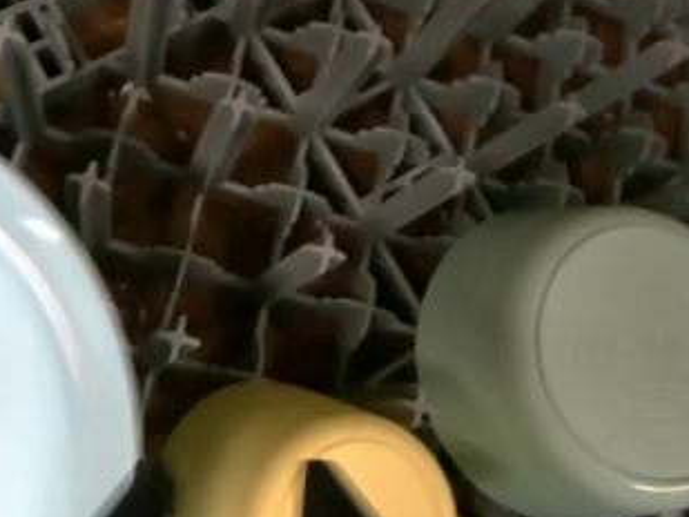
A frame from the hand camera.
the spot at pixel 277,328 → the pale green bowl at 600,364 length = 12.1 cm
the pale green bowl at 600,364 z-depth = 23.8 cm
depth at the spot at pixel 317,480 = 9.0 cm
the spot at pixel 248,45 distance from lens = 31.2 cm
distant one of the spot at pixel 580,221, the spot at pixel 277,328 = the spot at pixel 277,328
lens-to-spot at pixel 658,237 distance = 25.5 cm
